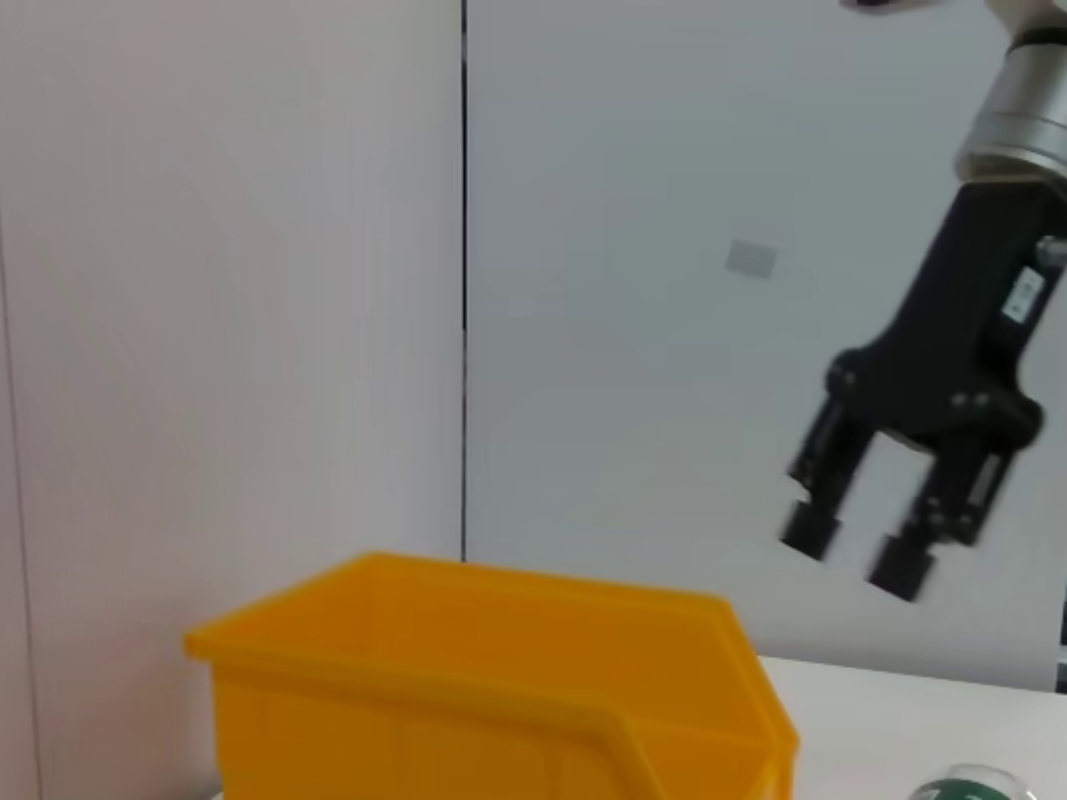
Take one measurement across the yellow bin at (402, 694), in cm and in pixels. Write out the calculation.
True span ≈ 23.6 cm
Edge pixels: (218, 730), (791, 769)
Apparent span = √((791 − 218)² + (769 − 730)²) = 574 px
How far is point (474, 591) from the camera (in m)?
0.565
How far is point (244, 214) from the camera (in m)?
0.605
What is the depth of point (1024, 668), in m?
0.775
